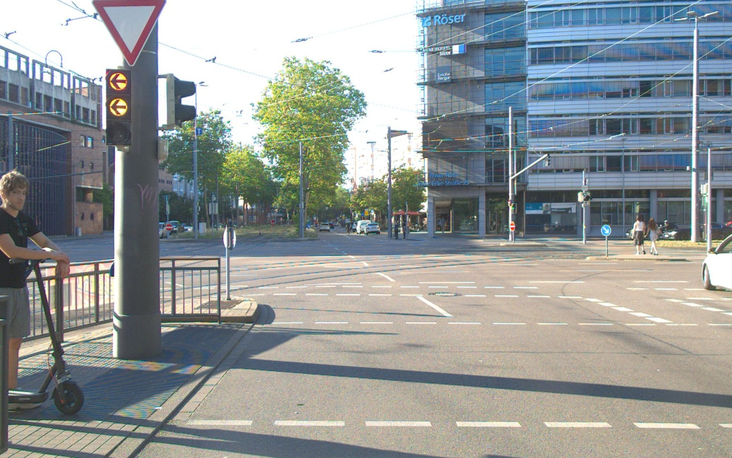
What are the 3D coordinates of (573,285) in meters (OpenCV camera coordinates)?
(5.27, 1.36, 16.28)

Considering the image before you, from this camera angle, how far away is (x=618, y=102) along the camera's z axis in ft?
194

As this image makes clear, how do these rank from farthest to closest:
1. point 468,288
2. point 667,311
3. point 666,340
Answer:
1. point 468,288
2. point 667,311
3. point 666,340

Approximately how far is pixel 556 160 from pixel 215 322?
54494mm

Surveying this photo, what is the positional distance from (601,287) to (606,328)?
6452 millimetres

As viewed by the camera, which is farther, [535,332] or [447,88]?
[447,88]

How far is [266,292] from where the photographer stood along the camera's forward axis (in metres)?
14.7

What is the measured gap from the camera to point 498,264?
23076 millimetres

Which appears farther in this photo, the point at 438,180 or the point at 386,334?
the point at 438,180

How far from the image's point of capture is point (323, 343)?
27.5 ft

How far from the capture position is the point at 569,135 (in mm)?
59874

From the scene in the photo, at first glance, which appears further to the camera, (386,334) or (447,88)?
(447,88)

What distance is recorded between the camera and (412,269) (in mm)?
21514

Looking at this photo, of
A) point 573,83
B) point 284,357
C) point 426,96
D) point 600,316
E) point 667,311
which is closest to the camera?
point 284,357

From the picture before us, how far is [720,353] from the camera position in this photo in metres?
7.94

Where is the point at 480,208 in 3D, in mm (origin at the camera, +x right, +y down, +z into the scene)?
(11235, -1947, 62872)

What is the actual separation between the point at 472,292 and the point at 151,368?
9092 millimetres

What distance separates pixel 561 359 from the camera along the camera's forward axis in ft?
24.8

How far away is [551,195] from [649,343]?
183 feet

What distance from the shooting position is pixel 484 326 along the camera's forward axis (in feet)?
31.9

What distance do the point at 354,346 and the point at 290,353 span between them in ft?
2.79

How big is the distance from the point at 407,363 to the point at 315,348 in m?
1.41

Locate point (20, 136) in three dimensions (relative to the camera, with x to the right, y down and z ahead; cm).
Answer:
(-3679, -937, 6821)
